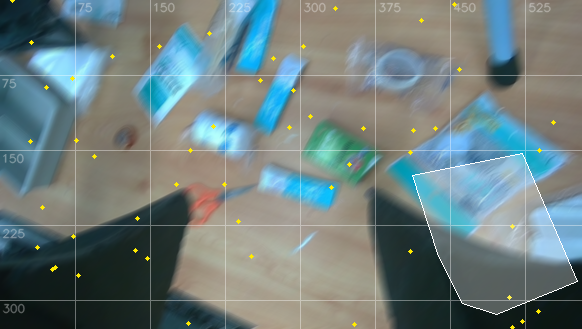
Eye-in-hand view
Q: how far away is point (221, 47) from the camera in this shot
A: Around 291 mm
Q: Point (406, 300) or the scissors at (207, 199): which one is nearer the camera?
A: Point (406, 300)
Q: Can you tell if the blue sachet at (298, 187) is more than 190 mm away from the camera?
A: Yes
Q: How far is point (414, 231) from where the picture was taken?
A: Around 92 mm
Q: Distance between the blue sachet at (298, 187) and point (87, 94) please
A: Around 292 mm
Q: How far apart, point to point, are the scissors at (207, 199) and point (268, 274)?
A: Around 107 mm
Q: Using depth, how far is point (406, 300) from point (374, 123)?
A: Around 190 mm
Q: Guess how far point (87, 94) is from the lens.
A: Around 363 mm
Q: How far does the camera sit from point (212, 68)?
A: Around 295 mm
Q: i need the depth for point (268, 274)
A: Around 311 mm
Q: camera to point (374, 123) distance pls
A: Around 266 mm
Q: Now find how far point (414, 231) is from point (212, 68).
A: Around 261 mm
